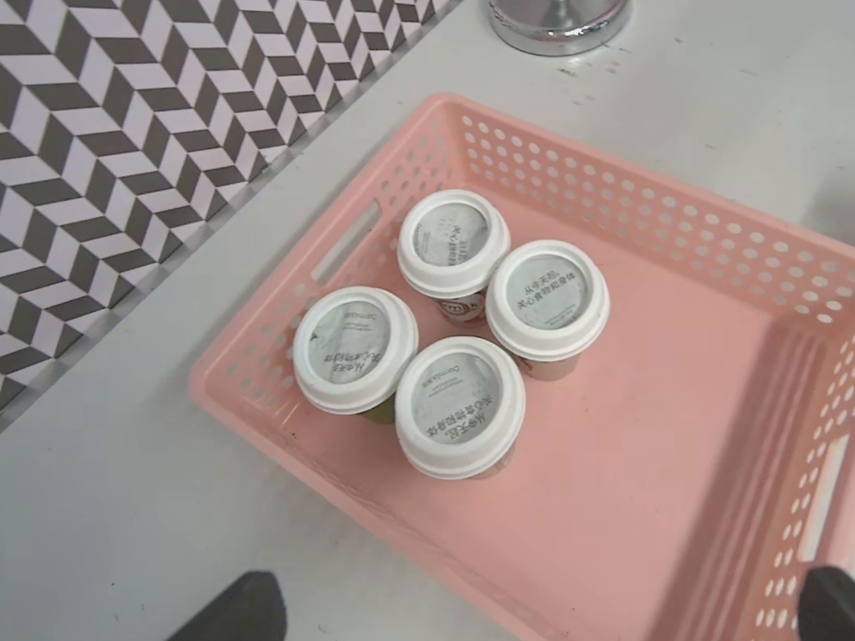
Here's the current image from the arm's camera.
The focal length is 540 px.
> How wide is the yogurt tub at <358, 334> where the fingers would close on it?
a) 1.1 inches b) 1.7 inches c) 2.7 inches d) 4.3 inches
c
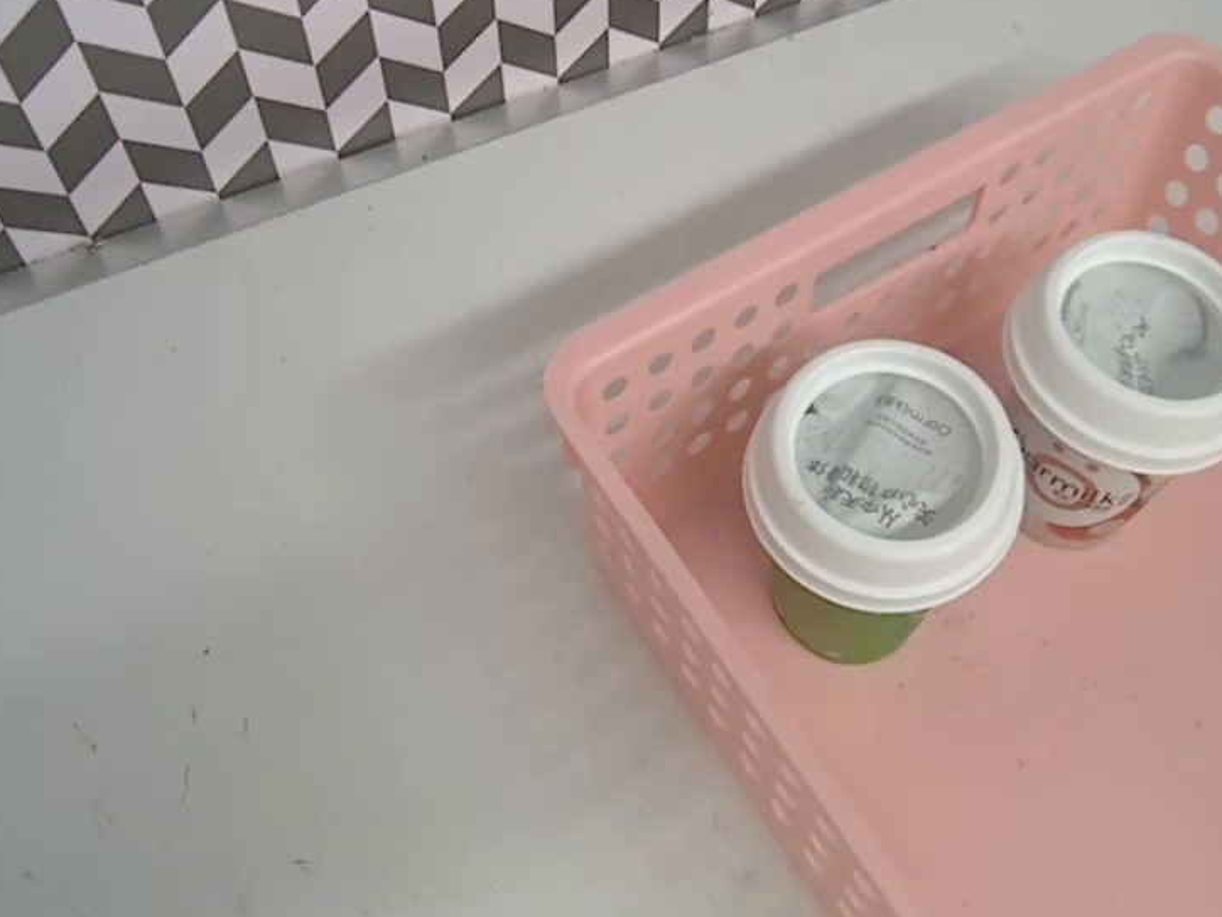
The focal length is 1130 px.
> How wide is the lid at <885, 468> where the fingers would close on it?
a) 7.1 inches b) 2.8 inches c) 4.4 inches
b
